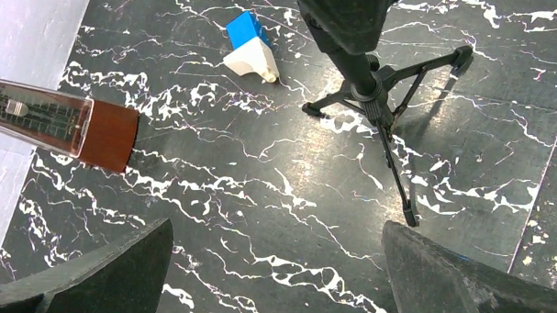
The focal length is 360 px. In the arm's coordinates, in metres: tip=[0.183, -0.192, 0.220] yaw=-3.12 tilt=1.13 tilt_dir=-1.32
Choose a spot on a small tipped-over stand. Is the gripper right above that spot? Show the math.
Small tipped-over stand: pixel (366, 85)
Where the gripper would land: (378, 246)
Offset right in the image ≈ 0.019 m (measured parallel to the ground, though from here the point appears left of the landing spot)
Offset up in the image ≈ 0.104 m
Image right, in the arm's axes = (cos(yaw), sin(yaw)) = (cos(-3.12), sin(-3.12)) = (-1.000, -0.022)
Image up, in the arm's axes = (-sin(yaw), cos(yaw)) = (0.022, -1.000)
Move = offset right × image right + offset up × image up = 0.019 × (-1.000, -0.022) + 0.104 × (0.022, -1.000) = (-0.017, -0.104) m
Goal = tip + move = (0.183, -0.192) + (-0.017, -0.104) = (0.166, -0.296) m
Length of the move = √((-0.017)² + (-0.104)²) = 0.105 m
Lined up (within 0.02 m)? 0.105 ≥ 0.02, so no
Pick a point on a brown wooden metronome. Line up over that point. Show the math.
Brown wooden metronome: pixel (93, 131)
Where the gripper would land: (378, 246)
Offset right in the image ≈ -0.342 m
Offset up in the image ≈ 0.146 m
Image right, in the arm's axes = (cos(yaw), sin(yaw)) = (cos(-3.12), sin(-3.12)) = (-1.000, -0.022)
Image up, in the arm's axes = (-sin(yaw), cos(yaw)) = (0.022, -1.000)
Move = offset right × image right + offset up × image up = -0.342 × (-1.000, -0.022) + 0.146 × (0.022, -1.000) = (0.345, -0.138) m
Goal = tip + move = (0.183, -0.192) + (0.345, -0.138) = (0.528, -0.330) m
Length of the move = √(0.345² + (-0.138)²) = 0.372 m
Lined up before moving (within 0.02 m)? 0.372 ≥ 0.02, so no
